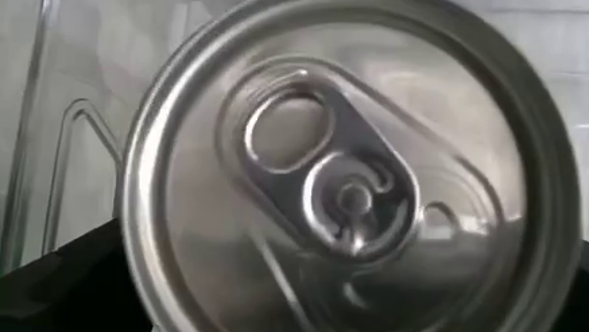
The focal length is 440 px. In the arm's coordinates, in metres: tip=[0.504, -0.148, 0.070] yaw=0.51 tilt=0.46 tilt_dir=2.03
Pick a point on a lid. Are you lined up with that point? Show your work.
Lid: pixel (347, 180)
Where the gripper would land: (315, 212)
Error right in the picture ≈ 0.000 m
Error up in the picture ≈ 0.008 m
Picture right, in the arm's axes = (cos(yaw), sin(yaw)) = (cos(0.51), sin(0.51)) = (0.873, 0.488)
Picture up, in the arm's axes = (-sin(yaw), cos(yaw)) = (-0.488, 0.873)
Move = error right × picture right + error up × picture up = 0.000 × (0.873, 0.488) + 0.008 × (-0.488, 0.873) = (-0.004, 0.007) m
New position = tip + move = (0.504, -0.148) + (-0.004, 0.007) = (0.500, -0.141) m
Distance to move = √((-0.004)² + 0.007²) = 0.008 m
Lined up (within 0.02 m)? 0.008 < 0.02, so yes
